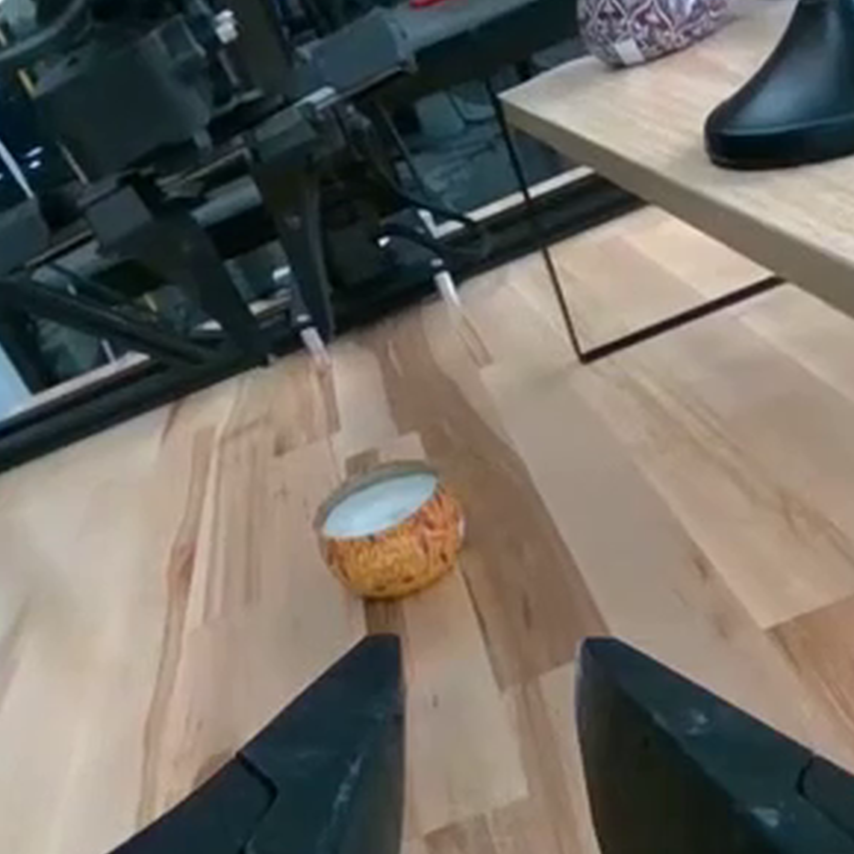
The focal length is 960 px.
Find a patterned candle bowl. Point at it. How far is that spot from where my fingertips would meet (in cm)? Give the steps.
Where the fingertips would meet: pixel (510, 674), depth: about 10.9 cm
Patterned candle bowl: pixel (387, 522), depth: about 39.0 cm
Forward = object depth - fingertip depth = 39.0 - 10.9 = 28.1 cm
Right of the fingertips: about -2.3 cm
Down from the fingertips: about -1.4 cm
Distance = sqrt(forward^2 + right^2 + down^2) = sqrt(28.1^2 + (-2.3)^2 + (-1.4)^2) = 28.2 cm
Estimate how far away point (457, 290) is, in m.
0.716
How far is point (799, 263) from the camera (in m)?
0.193
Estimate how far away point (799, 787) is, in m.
0.069
